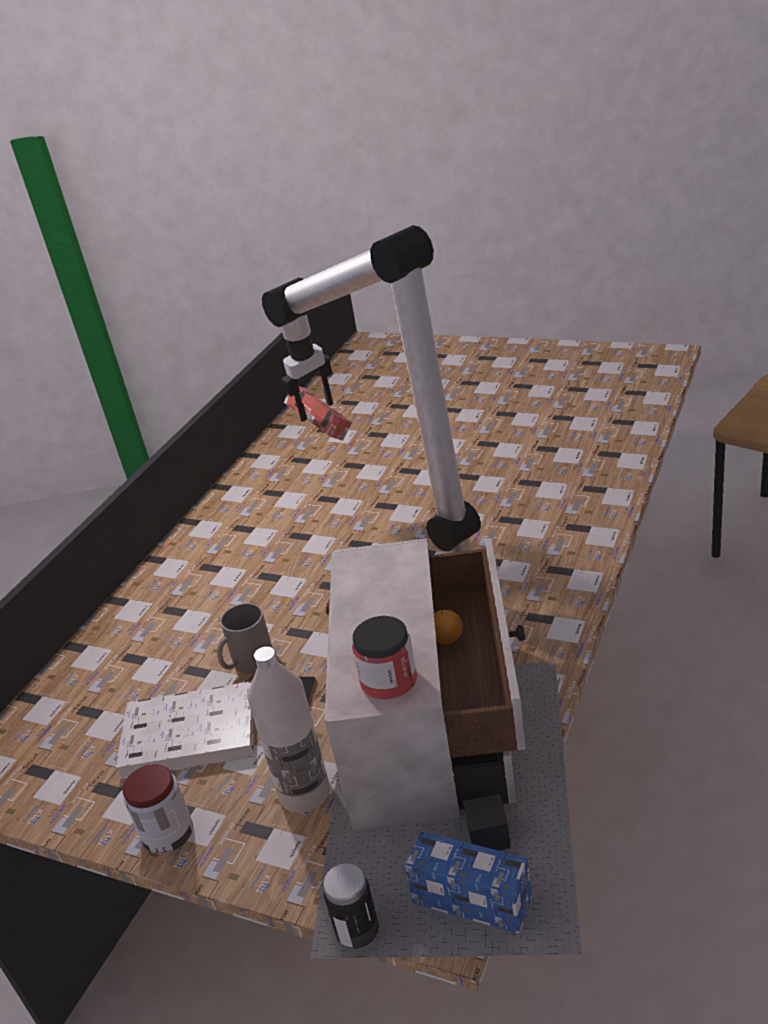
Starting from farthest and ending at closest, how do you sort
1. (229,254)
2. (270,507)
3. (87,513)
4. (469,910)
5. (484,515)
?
(87,513), (229,254), (270,507), (484,515), (469,910)

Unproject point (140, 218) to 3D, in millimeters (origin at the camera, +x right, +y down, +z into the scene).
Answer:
(-862, -1039, 3599)

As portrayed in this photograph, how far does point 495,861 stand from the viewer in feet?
4.68

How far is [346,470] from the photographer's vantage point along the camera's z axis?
8.293ft

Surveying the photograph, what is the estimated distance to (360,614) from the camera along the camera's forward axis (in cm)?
167.4

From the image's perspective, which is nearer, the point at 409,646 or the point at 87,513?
the point at 409,646

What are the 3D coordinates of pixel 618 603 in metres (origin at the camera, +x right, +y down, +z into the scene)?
(0.722, 0.282, 3.127)

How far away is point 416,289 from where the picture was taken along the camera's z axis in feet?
5.45

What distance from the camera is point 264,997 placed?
2235 millimetres

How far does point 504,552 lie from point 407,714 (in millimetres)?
744

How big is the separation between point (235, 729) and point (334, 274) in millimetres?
817

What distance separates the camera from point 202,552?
7.631 feet

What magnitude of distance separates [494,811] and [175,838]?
1.679 ft

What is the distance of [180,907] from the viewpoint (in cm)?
245.9

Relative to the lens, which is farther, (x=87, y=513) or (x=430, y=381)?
(x=87, y=513)

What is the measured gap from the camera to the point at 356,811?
1.59 m

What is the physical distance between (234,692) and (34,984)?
85.5 cm
